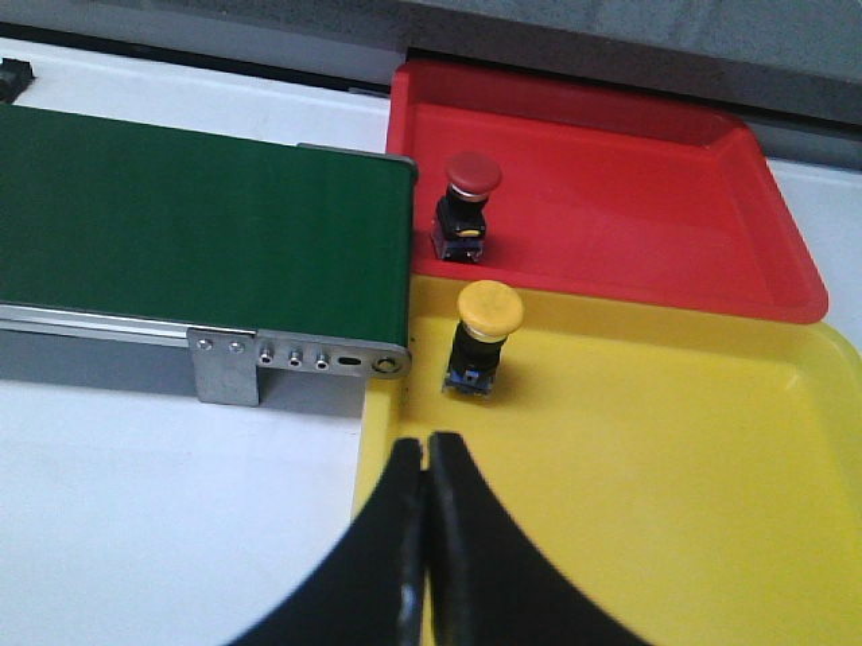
The estimated width of the red button @ <474, 174> is 4 cm.
The physical width of the yellow button @ <489, 303> comes out to 4 cm.
